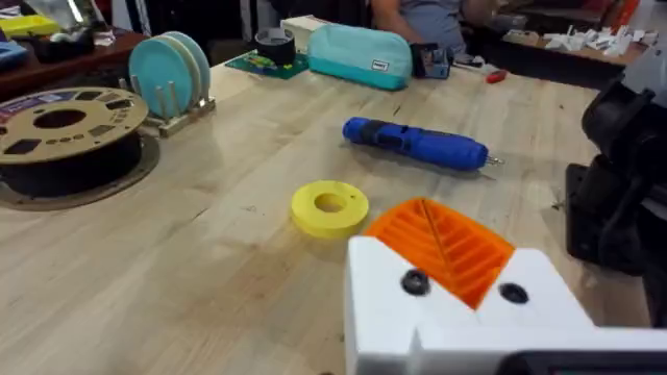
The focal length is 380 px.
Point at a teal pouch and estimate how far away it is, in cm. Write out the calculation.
Location: (362, 55)
Edges: (308, 47), (410, 64)
Apparent size = √((410 − 308)² + (64 − 47)²) = 103 px
Physical size ≈ 22.2 cm
Distance from the camera = focal length × physical size / apparent size = 380 × 22.2 / 103 = 81.9 cm
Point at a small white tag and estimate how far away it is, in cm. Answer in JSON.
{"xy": [380, 66], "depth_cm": 74.7}
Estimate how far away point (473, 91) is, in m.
0.779
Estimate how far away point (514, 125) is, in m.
0.654
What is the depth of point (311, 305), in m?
0.338
